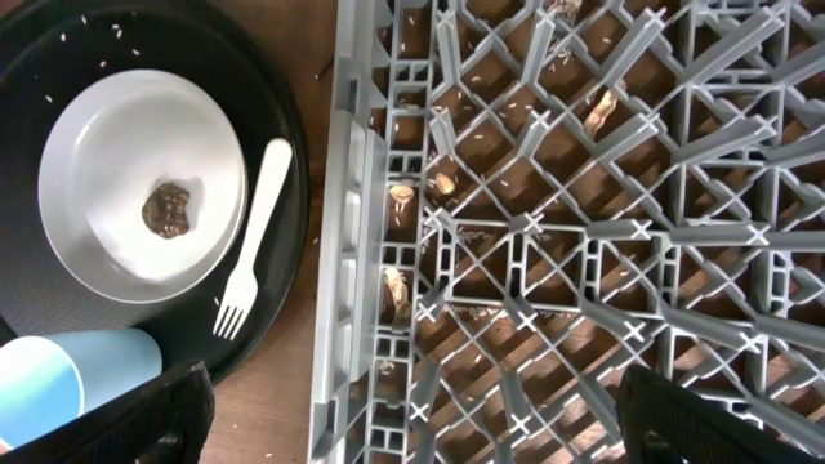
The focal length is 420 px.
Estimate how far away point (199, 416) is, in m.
0.089
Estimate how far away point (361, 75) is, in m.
0.249
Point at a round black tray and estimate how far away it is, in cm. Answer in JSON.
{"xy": [182, 39], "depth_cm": 35.1}
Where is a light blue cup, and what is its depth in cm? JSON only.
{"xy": [44, 361], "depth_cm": 29.6}
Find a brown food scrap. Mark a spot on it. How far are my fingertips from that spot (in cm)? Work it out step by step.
Where the fingertips would meet: at (408, 385), depth ≈ 9.5 cm
Brown food scrap: at (164, 219), depth ≈ 33.6 cm
Ahead = object depth - fingertip depth = 33.6 - 9.5 = 24.1 cm
Right of the fingertips ≈ -19.8 cm
Down from the fingertips ≈ -4.4 cm
Distance = √(ahead² + right² + down²) = √(24.1² + (-19.8)² + (-4.4)²) = 31.5 cm
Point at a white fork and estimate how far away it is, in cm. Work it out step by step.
Location: (241, 285)
Opposite edges: (227, 337), (284, 140)
Apparent size = √((284 - 227)² + (337 - 140)²) = 205 px
Actual size ≈ 16.4 cm
Distance from the camera = focal length × actual size / apparent size = 420 × 16.4 / 205 = 33.6 cm
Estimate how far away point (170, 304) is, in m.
0.345
